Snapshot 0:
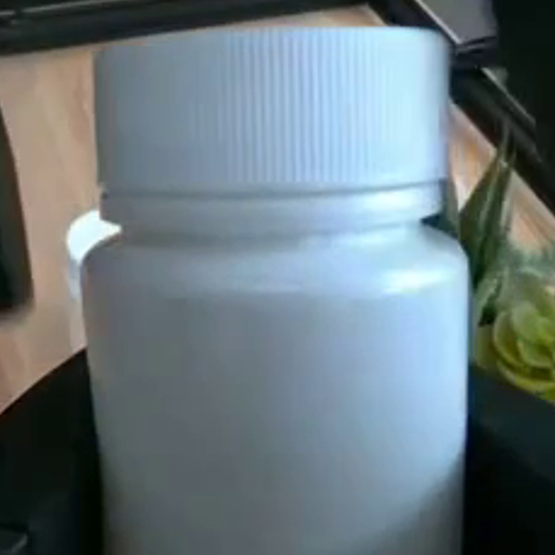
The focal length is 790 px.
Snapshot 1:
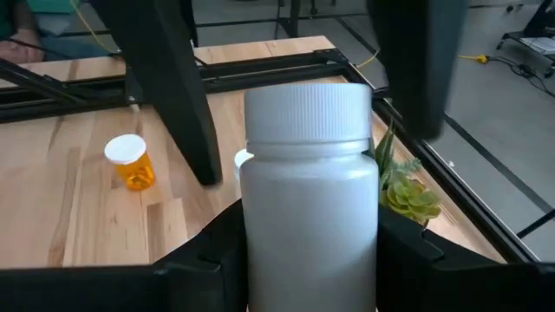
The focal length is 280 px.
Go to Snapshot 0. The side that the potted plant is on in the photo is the right.
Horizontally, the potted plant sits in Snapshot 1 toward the right.
